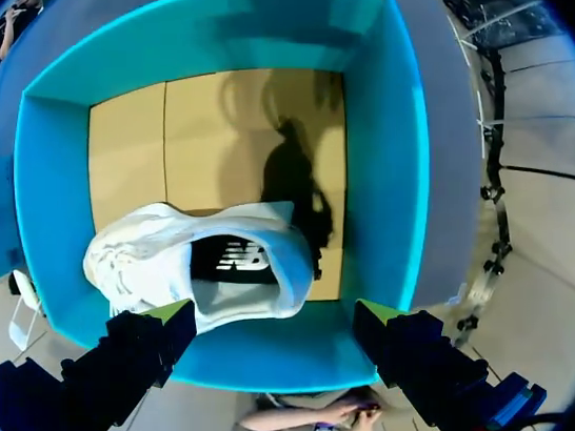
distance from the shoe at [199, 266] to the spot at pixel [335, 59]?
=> Around 26.1 cm
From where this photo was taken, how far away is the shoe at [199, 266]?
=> Around 21.4 cm
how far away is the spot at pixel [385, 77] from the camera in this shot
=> Around 12.4 cm
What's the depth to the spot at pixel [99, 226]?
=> Around 24.0 cm
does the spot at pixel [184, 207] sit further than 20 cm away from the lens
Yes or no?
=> Yes
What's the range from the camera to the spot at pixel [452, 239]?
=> Around 26.7 cm
